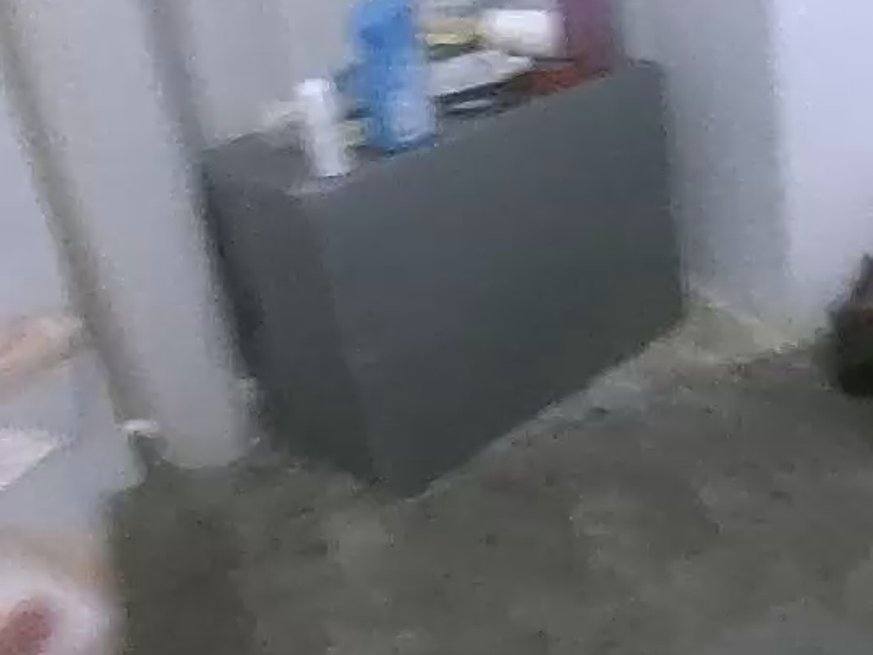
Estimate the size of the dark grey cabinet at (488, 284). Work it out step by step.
Actual size ≈ 62.0 cm
Edges: (237, 332), (681, 249)
Size in pixels = √((681 − 237)² + (332 − 249)²) = 452 px
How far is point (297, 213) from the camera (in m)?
1.02
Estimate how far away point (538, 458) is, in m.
1.25
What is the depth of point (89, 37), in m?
1.05
